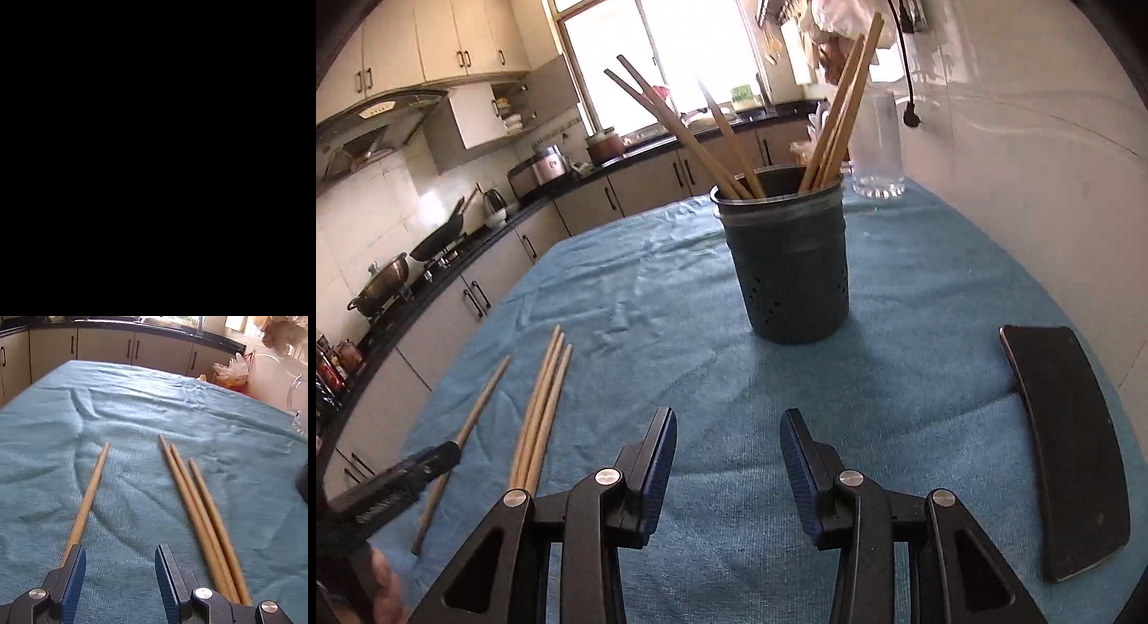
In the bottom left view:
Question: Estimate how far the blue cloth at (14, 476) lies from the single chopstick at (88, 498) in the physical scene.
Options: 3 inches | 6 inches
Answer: 3 inches

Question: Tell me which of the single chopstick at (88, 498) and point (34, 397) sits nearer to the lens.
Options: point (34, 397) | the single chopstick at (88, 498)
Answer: the single chopstick at (88, 498)

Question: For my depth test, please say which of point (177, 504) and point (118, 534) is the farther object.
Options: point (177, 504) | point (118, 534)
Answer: point (177, 504)

